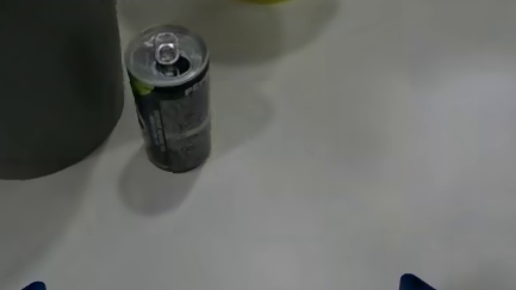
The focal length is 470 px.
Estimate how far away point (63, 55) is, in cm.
28.3
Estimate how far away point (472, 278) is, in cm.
31.8
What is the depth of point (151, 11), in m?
0.460
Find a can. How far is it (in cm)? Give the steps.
Position in the image: (169, 96)
Edge pixels: (134, 99), (208, 97)
Size in pixels = √((208 - 134)² + (99 - 97)²) = 74 px
Real size ≈ 4.8 cm
Depth = focal length × real size / size in pixels = 470 × 4.8 / 74 = 30.5 cm
